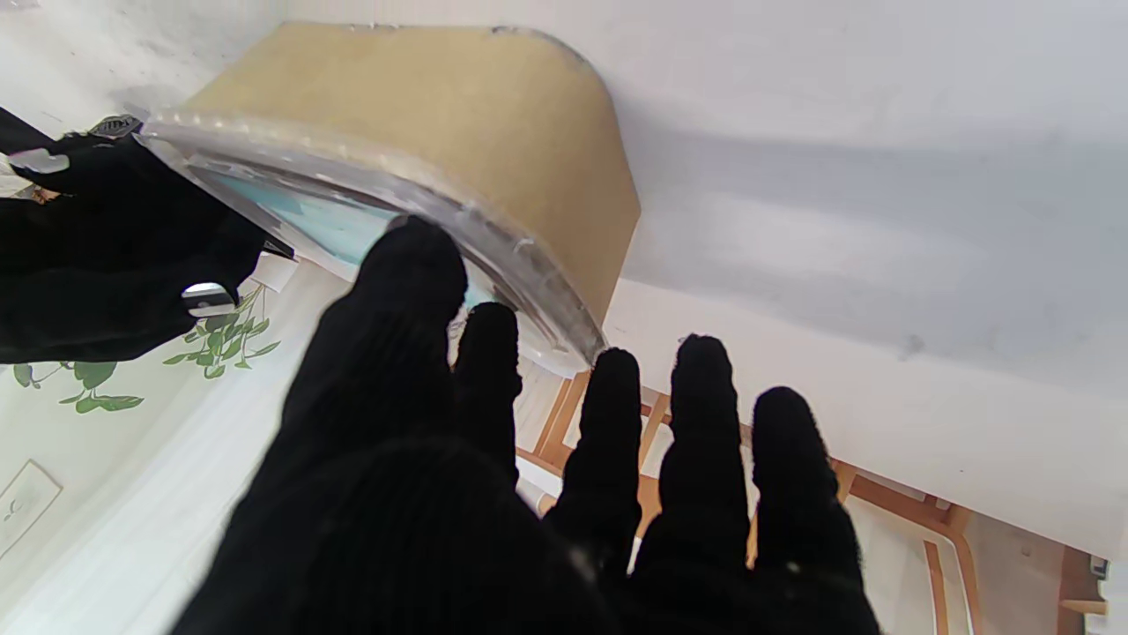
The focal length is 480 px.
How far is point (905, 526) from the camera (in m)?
0.42
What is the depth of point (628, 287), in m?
0.24
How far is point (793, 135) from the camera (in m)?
0.12
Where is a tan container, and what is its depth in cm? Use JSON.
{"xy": [468, 111], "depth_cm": 11.6}
